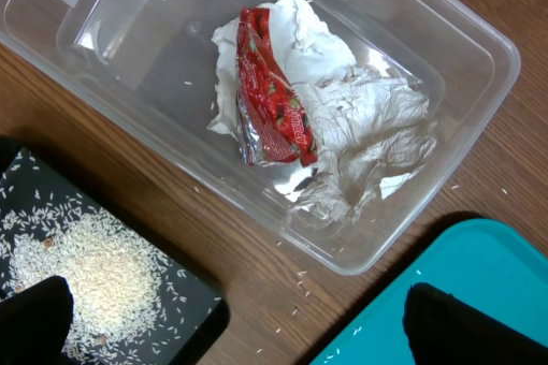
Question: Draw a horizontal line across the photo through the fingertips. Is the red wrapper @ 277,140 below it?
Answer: no

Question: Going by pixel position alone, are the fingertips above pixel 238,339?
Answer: yes

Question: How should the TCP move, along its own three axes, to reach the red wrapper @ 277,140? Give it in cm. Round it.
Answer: 3 centimeters right; 3 centimeters down; 19 centimeters forward

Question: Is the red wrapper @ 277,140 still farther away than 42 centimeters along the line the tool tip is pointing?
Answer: no

